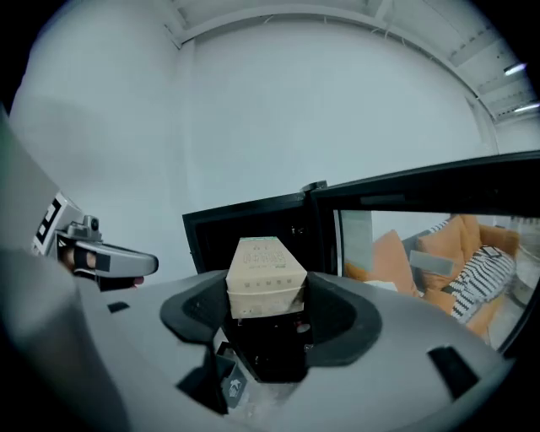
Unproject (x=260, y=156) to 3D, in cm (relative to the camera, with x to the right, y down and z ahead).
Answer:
(-4.6, -28.2, 62.7)

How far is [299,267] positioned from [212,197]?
2.233 ft

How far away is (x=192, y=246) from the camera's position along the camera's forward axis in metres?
0.321

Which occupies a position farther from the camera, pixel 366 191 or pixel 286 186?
pixel 286 186

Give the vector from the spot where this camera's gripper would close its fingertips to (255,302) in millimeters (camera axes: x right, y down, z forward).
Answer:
(-3, 10, -30)

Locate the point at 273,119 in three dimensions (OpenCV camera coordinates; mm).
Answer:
(25, -494, 599)

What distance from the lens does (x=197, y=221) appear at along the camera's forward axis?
315 mm

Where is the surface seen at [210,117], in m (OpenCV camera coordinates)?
(-0.349, -0.556, 0.618)

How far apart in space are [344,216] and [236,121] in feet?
2.370

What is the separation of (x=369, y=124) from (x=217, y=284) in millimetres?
957

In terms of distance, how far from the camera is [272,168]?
0.628m

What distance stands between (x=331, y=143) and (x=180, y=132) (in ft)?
2.903

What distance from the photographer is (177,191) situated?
2.073 feet

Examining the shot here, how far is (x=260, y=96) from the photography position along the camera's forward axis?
58.8 centimetres

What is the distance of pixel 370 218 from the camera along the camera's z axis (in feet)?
0.526

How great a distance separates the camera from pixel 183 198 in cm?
63.4

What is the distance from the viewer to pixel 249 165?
0.637 metres

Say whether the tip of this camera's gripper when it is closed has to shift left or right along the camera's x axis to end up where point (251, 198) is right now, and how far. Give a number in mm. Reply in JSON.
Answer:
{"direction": "left", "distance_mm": 88}

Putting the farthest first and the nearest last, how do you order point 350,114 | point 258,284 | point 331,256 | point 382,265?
point 350,114 → point 382,265 → point 331,256 → point 258,284

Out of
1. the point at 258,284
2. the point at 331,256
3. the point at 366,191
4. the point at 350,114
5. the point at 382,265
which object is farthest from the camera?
the point at 350,114

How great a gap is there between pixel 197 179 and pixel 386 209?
78.4 cm

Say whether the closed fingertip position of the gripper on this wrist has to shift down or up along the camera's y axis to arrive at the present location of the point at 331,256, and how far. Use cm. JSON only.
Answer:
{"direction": "down", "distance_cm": 4.2}

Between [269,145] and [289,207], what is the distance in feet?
1.527

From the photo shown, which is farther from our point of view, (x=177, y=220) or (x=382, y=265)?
(x=177, y=220)

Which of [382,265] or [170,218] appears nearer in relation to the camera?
[382,265]

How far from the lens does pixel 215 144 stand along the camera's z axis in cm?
63.5

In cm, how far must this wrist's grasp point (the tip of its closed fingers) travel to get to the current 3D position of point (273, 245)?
3.2
